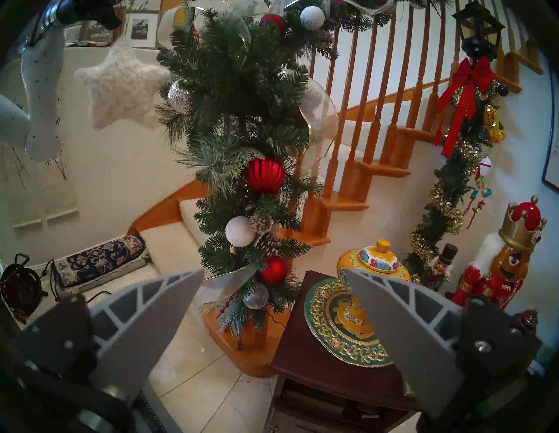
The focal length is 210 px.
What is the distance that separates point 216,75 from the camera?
0.36m

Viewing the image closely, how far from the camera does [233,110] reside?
1.247 feet

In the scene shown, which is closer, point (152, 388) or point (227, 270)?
point (227, 270)

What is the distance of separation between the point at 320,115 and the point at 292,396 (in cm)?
59.6

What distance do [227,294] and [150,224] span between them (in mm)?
1484

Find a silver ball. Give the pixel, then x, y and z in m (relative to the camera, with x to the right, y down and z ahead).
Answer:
(178, 96), at (-0.196, -0.239, 0.401)

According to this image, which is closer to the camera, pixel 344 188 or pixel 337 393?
pixel 337 393

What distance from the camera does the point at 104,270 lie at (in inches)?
50.53

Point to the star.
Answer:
[121,87]

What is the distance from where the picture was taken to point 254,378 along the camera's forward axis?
919 mm

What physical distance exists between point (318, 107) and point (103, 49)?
5.161 feet

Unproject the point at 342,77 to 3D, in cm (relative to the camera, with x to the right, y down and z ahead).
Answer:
(29.1, -59.3, 85.6)

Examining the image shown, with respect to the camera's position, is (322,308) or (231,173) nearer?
(231,173)

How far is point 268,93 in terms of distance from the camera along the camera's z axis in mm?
377

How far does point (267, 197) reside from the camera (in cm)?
39.9

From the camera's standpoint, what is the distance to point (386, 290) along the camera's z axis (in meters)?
0.08

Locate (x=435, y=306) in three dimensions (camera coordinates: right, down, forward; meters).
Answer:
(0.056, 0.032, 0.066)

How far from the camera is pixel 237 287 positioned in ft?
1.75

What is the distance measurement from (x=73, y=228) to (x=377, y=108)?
200.1 cm
